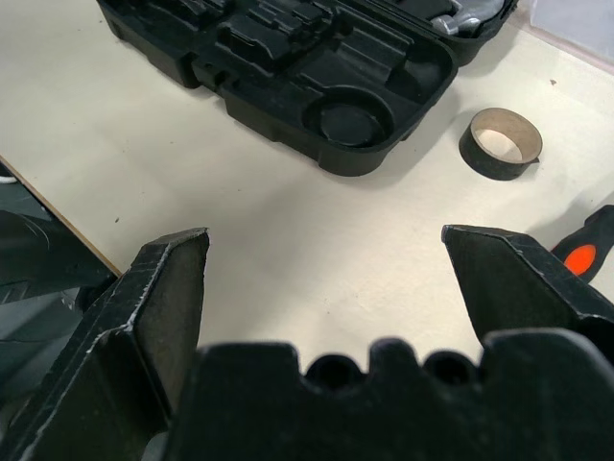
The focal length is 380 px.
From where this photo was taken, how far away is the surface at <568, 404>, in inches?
That's 1.7in.
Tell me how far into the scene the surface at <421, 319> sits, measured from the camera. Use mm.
Around 193mm.
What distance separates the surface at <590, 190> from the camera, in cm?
The surface at <590, 190> sits about 25.0cm away.
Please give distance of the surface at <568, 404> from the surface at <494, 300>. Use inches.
The distance is about 1.5in.
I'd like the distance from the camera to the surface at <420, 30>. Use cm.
Around 28.0cm.
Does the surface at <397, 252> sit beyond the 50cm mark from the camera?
No.
